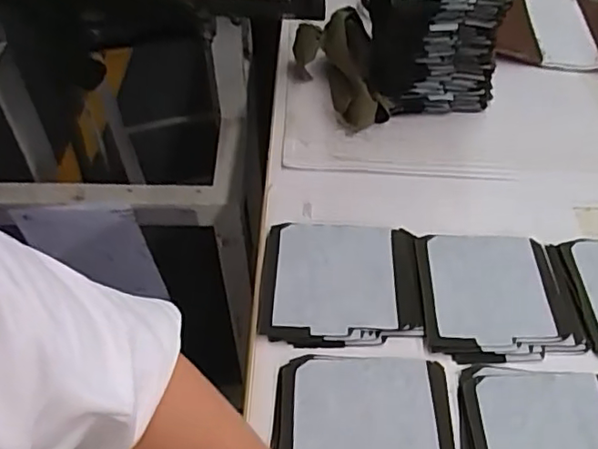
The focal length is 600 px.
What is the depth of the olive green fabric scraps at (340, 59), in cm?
71.1
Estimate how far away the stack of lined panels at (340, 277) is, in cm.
53.9
